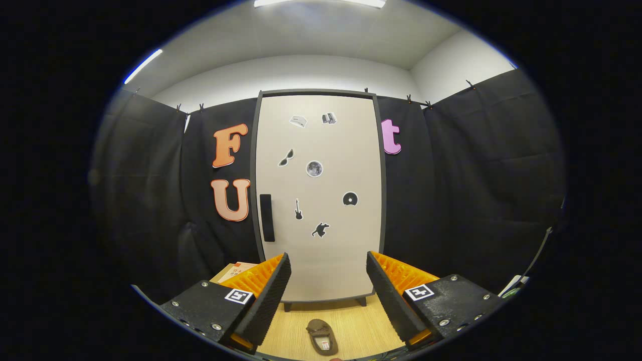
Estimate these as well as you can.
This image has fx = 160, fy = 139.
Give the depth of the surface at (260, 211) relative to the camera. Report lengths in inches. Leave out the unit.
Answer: 16
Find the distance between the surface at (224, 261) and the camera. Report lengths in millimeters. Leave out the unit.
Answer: 871
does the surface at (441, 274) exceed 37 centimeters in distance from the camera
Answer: yes
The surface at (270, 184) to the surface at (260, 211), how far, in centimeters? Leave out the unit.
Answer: 9
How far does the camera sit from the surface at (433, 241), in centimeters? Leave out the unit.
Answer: 106
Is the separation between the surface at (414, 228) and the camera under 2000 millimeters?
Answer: yes
